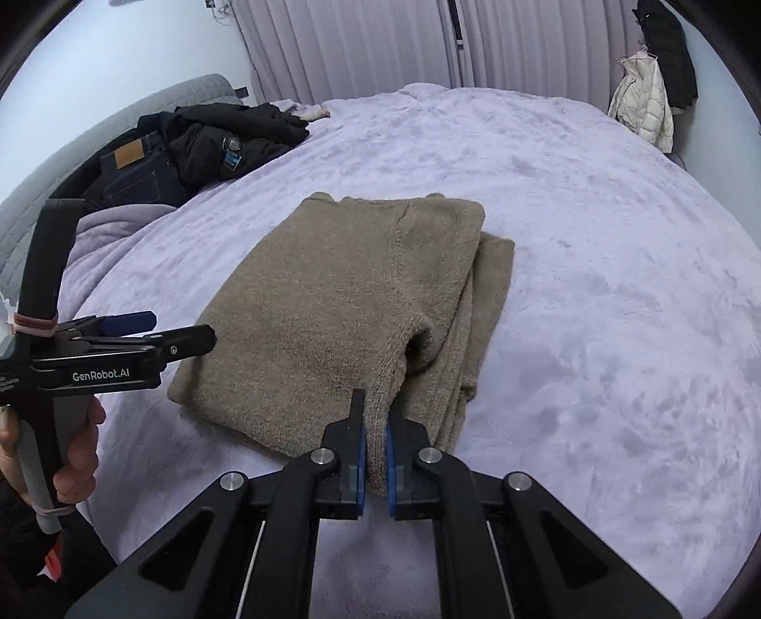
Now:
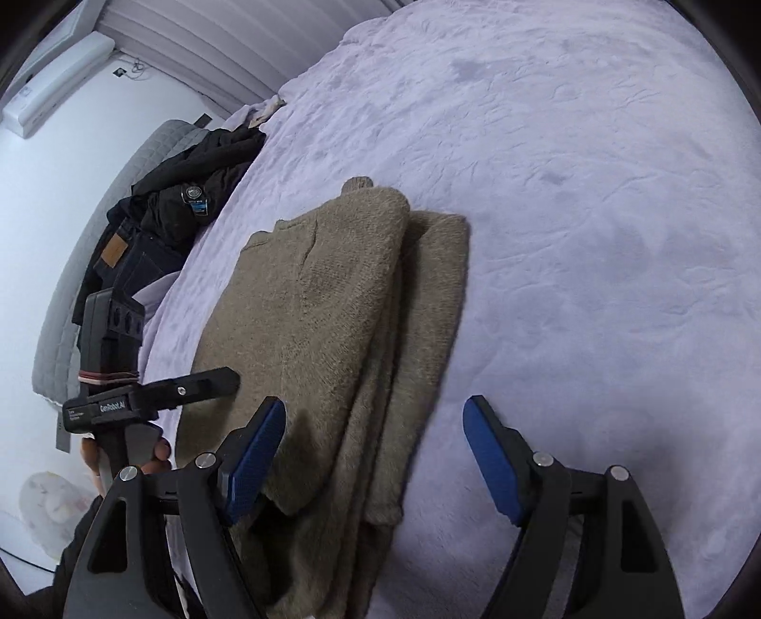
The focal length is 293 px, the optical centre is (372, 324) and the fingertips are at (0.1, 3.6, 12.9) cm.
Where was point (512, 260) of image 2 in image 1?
[538, 271]
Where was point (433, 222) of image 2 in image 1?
[492, 239]
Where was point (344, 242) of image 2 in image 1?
[439, 218]
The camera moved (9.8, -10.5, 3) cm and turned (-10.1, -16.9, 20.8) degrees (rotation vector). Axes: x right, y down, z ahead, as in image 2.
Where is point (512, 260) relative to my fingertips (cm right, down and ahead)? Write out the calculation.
Same point in image 1: (538, 271)
Lens distortion: too large to triangulate
Estimated depth ≈ 12.4 cm
Right of the camera ≈ 6.5 cm
Down from the camera ≈ -3.0 cm
From the fingertips = (right, down, depth) − fingertips = (6.5, -3.0, 12.4) − (0.1, 3.6, 12.9) = (6.4, -6.6, -0.5) cm
Is that point where the fingertips would close? no
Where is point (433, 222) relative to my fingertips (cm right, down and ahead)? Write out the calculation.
Same point in image 1: (492, 239)
Lens distortion: too large to triangulate
Estimated depth ≈ 15.4 cm
Right of the camera ≈ 3.4 cm
Down from the camera ≈ -5.7 cm
From the fingertips = (right, down, depth) − fingertips = (3.4, -5.7, 15.4) − (0.1, 3.6, 12.9) = (3.3, -9.3, 2.5) cm
Is that point where the fingertips would close? no
